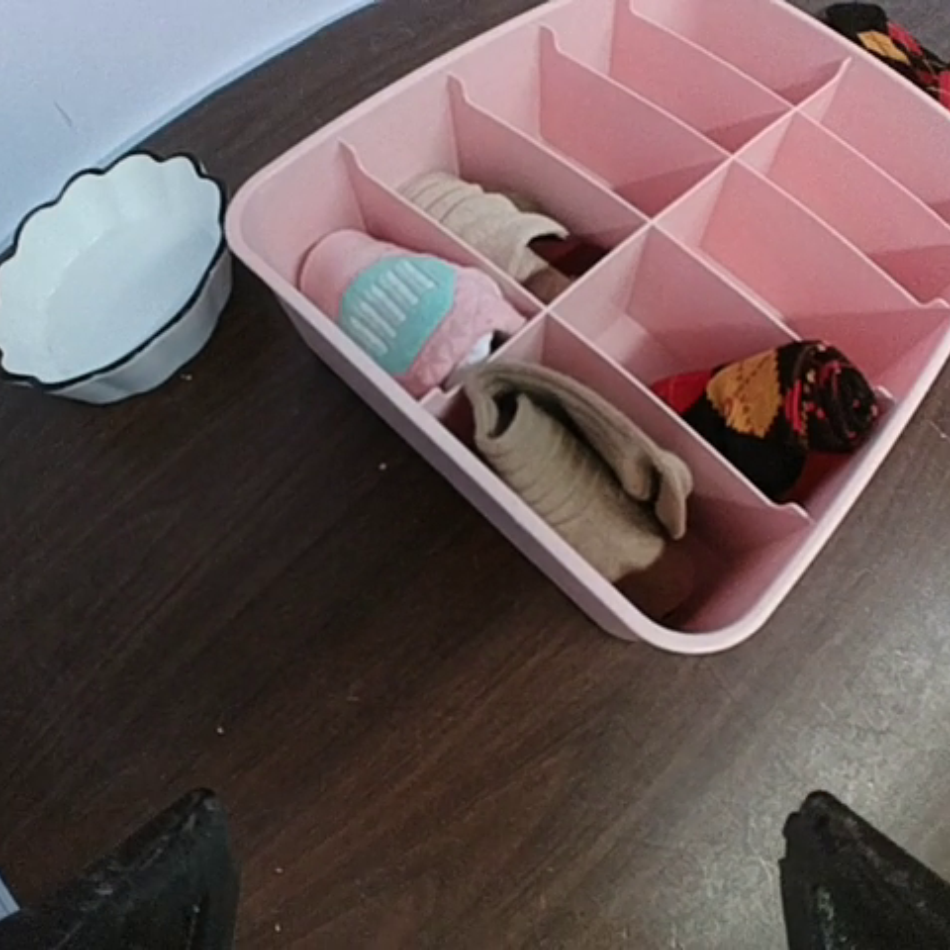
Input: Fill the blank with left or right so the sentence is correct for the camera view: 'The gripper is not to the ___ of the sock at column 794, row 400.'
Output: Right.
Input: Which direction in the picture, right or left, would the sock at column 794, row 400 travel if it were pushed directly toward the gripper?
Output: Left.
